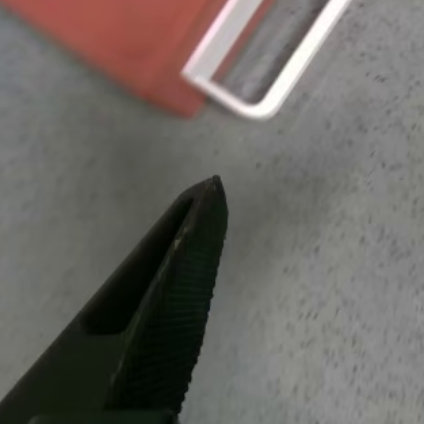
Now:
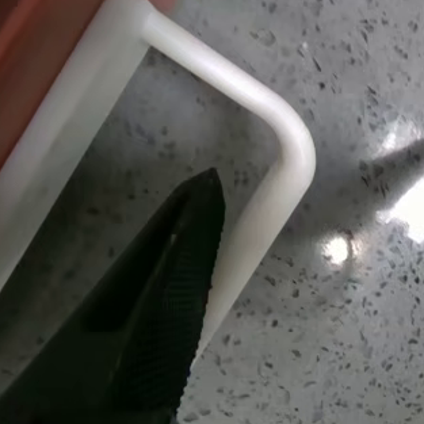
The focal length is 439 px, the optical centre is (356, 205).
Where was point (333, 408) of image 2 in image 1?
out of view
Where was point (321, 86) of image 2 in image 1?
out of view
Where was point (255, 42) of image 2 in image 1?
out of view
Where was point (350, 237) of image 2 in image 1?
out of view
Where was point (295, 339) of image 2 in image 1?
out of view
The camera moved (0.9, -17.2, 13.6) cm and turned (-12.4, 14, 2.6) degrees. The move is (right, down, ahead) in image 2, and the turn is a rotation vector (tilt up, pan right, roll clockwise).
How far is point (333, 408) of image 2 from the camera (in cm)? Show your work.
Same point in image 1: out of view, so can't triangulate
Depth ≈ 17.6 cm
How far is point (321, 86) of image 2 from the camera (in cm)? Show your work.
Same point in image 1: out of view, so can't triangulate
Depth ≈ 14.6 cm
